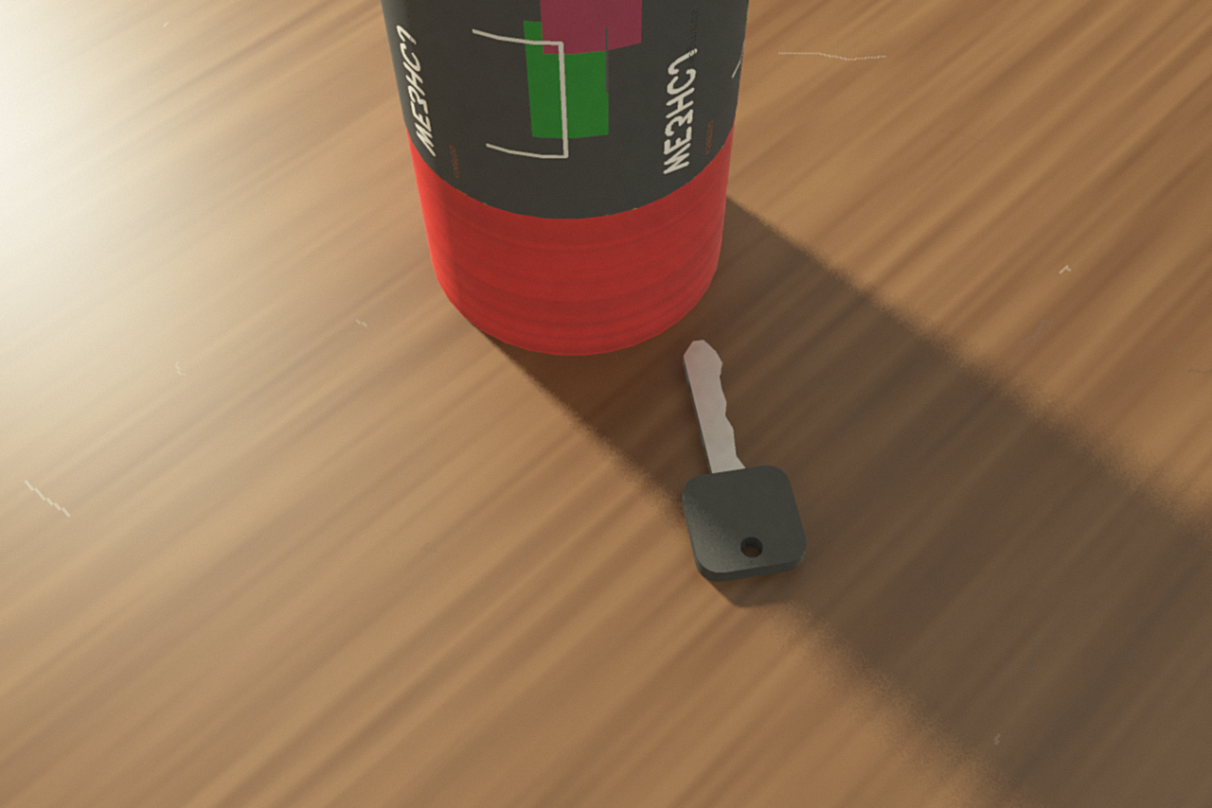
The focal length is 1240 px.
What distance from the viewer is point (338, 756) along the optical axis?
0.654ft

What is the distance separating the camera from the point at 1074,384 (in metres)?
0.24

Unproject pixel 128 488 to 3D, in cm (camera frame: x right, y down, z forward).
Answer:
(-8.7, 1.5, 22.6)

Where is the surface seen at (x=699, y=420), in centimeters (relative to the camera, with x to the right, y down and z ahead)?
(1.7, 0.3, 22.9)

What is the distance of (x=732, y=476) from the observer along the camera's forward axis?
0.22 metres

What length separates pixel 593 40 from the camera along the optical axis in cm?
17.6

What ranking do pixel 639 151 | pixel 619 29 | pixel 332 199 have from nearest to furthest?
pixel 619 29 → pixel 639 151 → pixel 332 199

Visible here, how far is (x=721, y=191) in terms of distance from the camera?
0.751 feet

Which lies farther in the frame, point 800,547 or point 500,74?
point 800,547

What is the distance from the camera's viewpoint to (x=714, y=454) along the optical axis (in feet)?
0.74

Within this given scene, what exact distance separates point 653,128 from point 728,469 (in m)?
0.06

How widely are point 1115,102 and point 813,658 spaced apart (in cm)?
15.2

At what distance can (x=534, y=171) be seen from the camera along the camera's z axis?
198mm

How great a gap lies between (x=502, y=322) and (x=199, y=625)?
7.7 cm

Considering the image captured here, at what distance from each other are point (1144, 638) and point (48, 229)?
0.23m

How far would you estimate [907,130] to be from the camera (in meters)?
0.27

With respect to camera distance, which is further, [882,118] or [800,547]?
[882,118]
